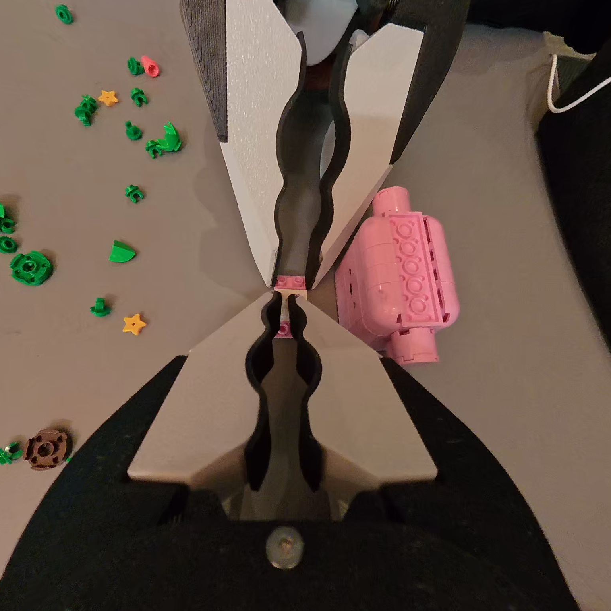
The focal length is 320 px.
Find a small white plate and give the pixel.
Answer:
(296, 292)

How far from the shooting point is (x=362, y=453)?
0.220ft

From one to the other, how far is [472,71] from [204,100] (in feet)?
0.61

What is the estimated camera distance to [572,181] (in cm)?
20.2

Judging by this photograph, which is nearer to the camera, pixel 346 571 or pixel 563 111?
pixel 346 571

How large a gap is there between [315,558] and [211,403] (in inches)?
1.68

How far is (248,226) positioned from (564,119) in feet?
0.68

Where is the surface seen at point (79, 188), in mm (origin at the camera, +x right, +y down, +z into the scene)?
(-118, -59, 166)

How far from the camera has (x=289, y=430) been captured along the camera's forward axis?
142 mm

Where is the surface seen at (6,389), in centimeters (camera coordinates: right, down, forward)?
(-12.8, 3.7, 12.8)

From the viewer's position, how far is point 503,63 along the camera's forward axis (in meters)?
0.25

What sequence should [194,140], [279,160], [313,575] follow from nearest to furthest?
[313,575], [279,160], [194,140]

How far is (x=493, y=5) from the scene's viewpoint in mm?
247

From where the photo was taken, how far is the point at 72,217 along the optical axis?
16.0 centimetres

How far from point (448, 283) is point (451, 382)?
65 mm

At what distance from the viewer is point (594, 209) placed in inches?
7.46

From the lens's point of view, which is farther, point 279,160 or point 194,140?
point 194,140

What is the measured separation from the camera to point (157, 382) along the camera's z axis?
83 millimetres
